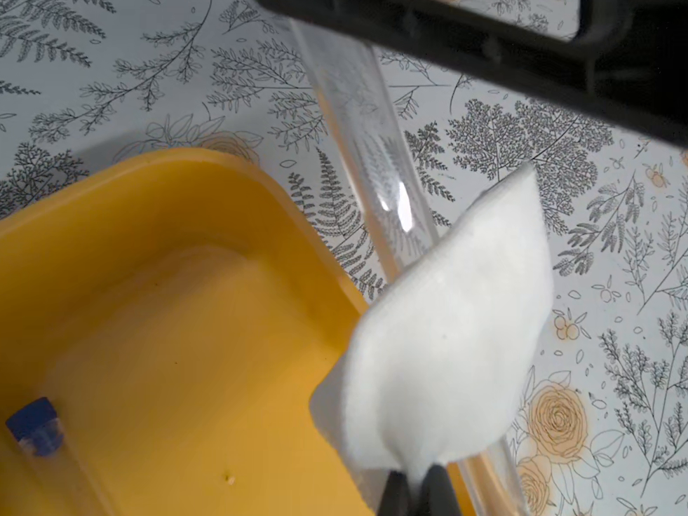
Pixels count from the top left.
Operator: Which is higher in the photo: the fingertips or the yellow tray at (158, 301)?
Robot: The yellow tray at (158, 301).
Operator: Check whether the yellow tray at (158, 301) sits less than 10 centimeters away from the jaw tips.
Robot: No.
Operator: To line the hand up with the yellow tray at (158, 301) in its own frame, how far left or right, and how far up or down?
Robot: 12.5 centimeters left, then 5.3 centimeters down.
